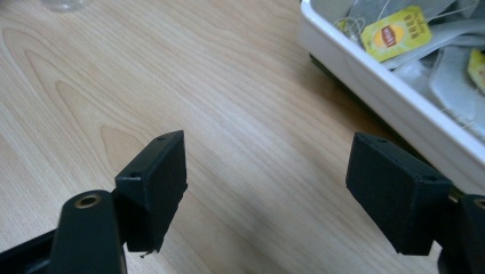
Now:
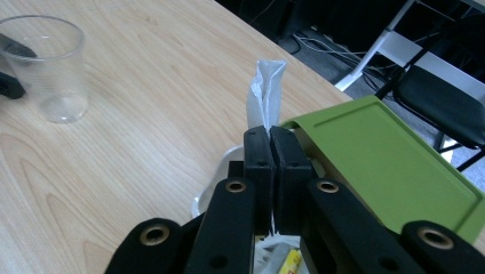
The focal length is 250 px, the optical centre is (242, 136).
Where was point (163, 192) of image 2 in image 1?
[194, 69]
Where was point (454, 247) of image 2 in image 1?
on the gripper
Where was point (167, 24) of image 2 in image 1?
out of view
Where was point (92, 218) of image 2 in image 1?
[108, 102]
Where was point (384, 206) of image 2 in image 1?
out of view
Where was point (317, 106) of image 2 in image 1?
out of view
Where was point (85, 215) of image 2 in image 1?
[100, 99]
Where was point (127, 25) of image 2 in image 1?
out of view
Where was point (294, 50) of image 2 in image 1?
out of view
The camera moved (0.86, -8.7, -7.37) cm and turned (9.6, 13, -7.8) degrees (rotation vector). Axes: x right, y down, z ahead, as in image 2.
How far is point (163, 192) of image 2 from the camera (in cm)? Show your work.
Same point in image 1: (194, 69)
Lens distortion: small
With the camera's turn undone = (194, 69) rotated by (-9.6, -13, 7.8) degrees = (142, 99)
Disparity in y = 99 − 192 = -93 px
Pixels from centre = 99 − 136 = -37 px
Depth = (focal length × move down − pixels from centre × move ahead) ÷ disparity = (250 × (-8.7) − (-37) × (-7.37)) ÷ (-93) = (-2175 − 272.69) ÷ (-93) = -2447.69 ÷ (-93) = 26.3 cm
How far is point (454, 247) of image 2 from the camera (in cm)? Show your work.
Same point in image 1: it moves with the camera, so can't triangulate
Depth by eye ≈ 5.2 cm
